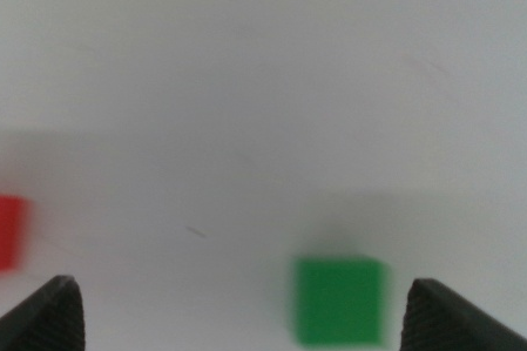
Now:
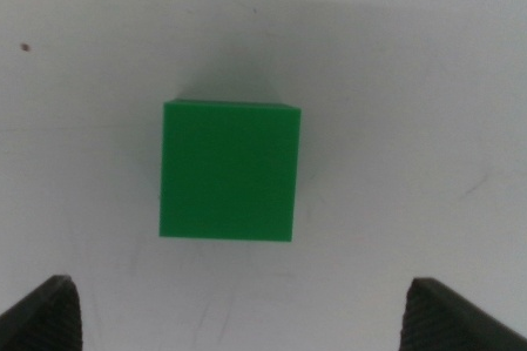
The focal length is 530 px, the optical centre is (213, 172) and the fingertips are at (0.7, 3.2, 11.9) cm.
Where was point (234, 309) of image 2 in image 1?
out of view
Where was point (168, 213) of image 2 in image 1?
[303, 329]
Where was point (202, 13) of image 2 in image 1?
[311, 203]
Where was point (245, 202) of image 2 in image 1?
[348, 318]
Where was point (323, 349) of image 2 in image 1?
out of view
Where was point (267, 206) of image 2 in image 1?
[361, 320]
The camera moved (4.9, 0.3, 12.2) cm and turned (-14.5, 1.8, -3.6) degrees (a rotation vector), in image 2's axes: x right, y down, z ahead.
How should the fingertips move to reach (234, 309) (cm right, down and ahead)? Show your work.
Same point in image 1: out of view, so can't triangulate
Estimated depth: about 25.5 cm
Right of the camera = (x - centre x) * depth / focal length = (234 - 213) * 25.5 / 530 = 1.0 cm
Down from the camera = (y - centre y) * depth / focal length = (309 - 172) * 25.5 / 530 = 6.6 cm
Offset = (right, down, depth) - fingertips = (1.0, 6.6, 25.5) - (0.7, 3.2, 11.9) = (0.3, 3.4, 13.6) cm
Between the fingers? no
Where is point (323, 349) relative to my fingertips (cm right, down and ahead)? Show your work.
Same point in image 1: out of view, so can't triangulate
Estimated depth: about 25.9 cm
Right of the camera = (x - centre x) * depth / focal length = (323 - 213) * 25.9 / 530 = 5.4 cm
Down from the camera = (y - centre y) * depth / focal length = (349 - 172) * 25.9 / 530 = 8.6 cm
Offset = (right, down, depth) - fingertips = (5.4, 8.6, 25.9) - (0.7, 3.2, 11.9) = (4.7, 5.4, 14.0) cm
Between the fingers? no
